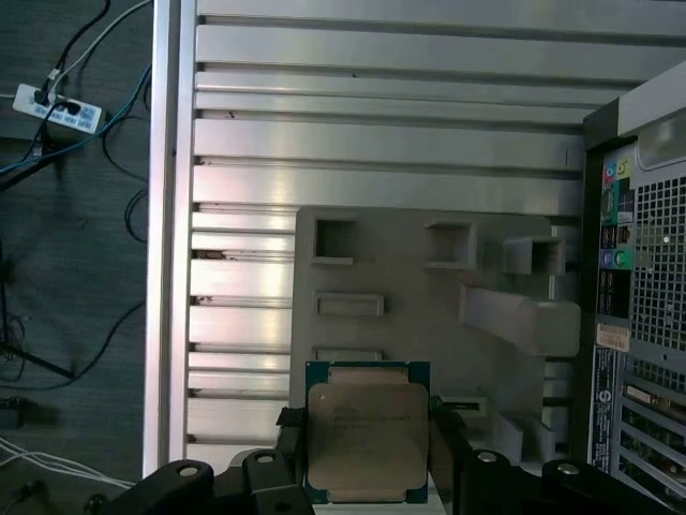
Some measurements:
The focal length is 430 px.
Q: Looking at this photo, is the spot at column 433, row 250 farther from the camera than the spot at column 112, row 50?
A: no
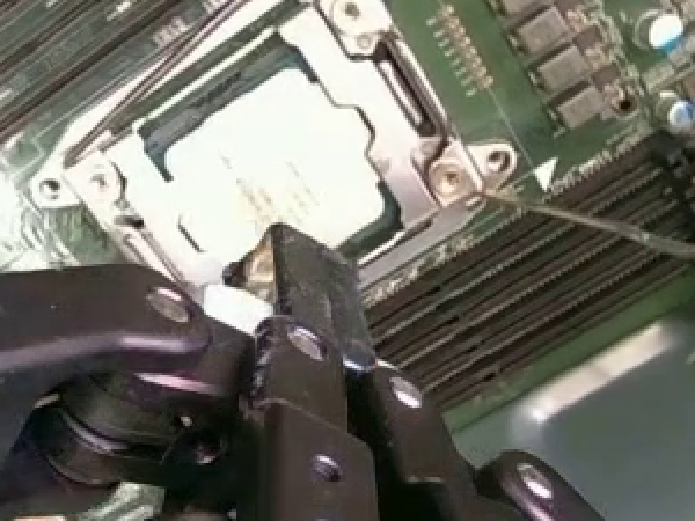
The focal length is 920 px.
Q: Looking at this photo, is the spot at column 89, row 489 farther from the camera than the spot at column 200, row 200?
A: no
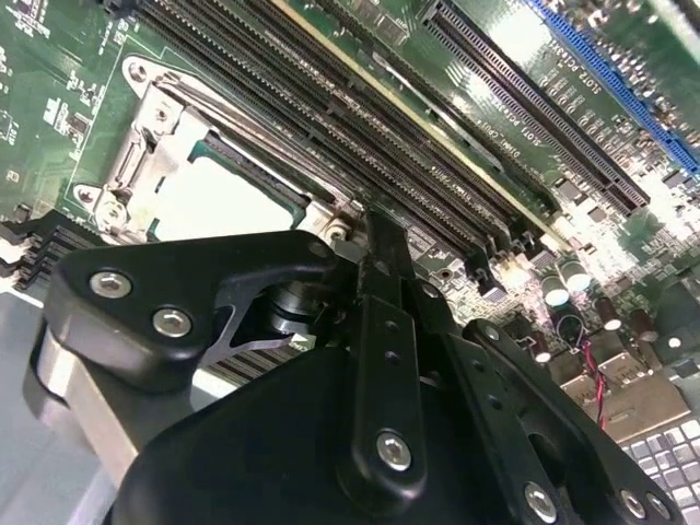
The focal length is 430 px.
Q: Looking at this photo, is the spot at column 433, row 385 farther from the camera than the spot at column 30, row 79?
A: no
